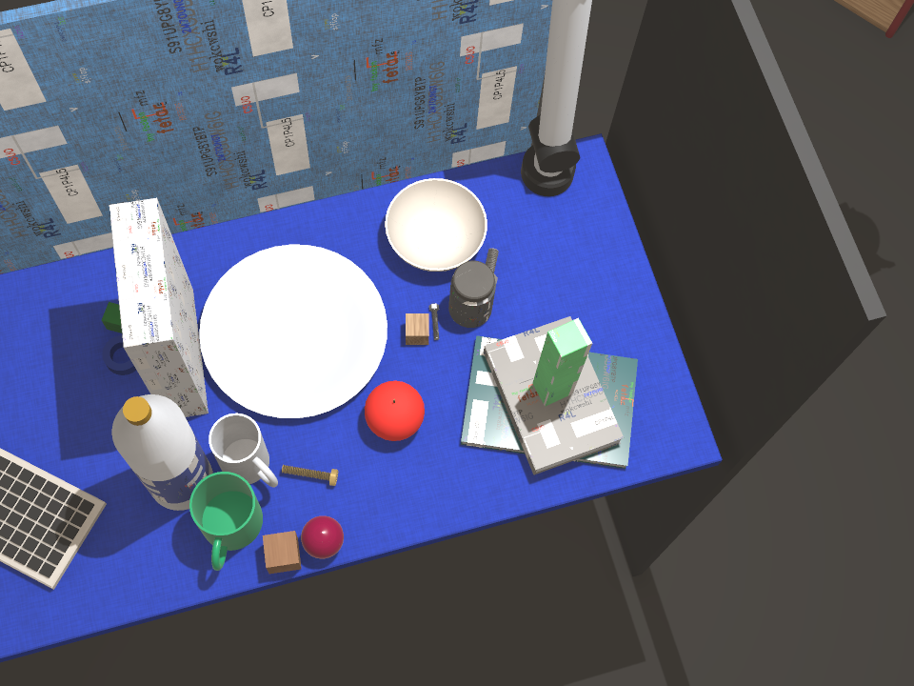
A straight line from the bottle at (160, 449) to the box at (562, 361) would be 0.50 metres long.
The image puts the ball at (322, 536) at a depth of 1.65 metres.
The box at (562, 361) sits 1.57 metres from the camera.
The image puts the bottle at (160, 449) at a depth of 1.49 metres.
